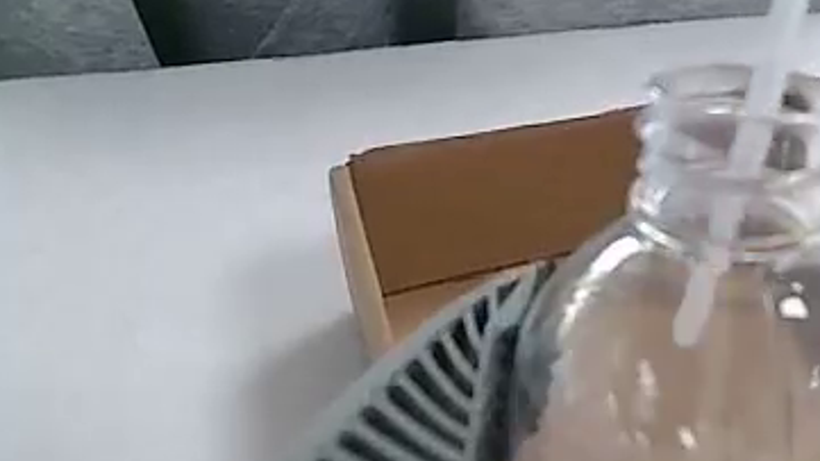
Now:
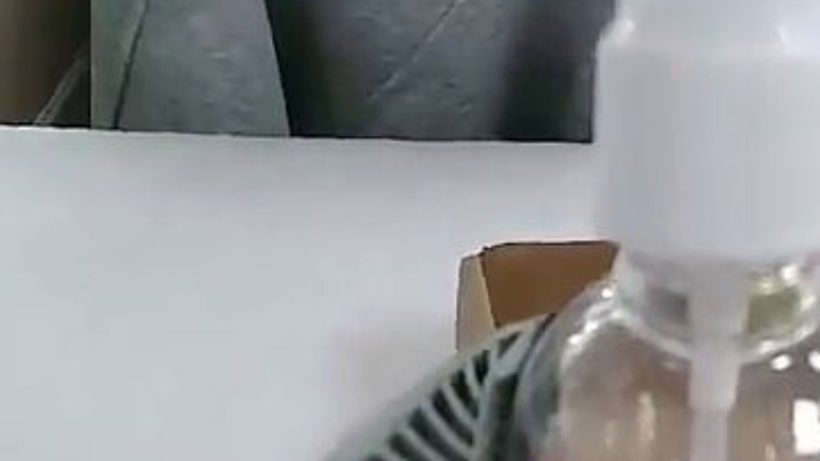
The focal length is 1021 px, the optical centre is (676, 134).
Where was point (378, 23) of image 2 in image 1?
out of view
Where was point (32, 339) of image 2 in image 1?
out of view
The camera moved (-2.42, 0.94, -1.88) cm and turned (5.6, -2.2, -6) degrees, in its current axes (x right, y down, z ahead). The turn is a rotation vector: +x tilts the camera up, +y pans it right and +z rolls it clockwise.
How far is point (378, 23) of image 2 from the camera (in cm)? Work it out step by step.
In image 1: out of view, so can't triangulate
Depth ≈ 45.6 cm
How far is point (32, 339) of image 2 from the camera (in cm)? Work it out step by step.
In image 1: out of view, so can't triangulate
Depth ≈ 33.1 cm
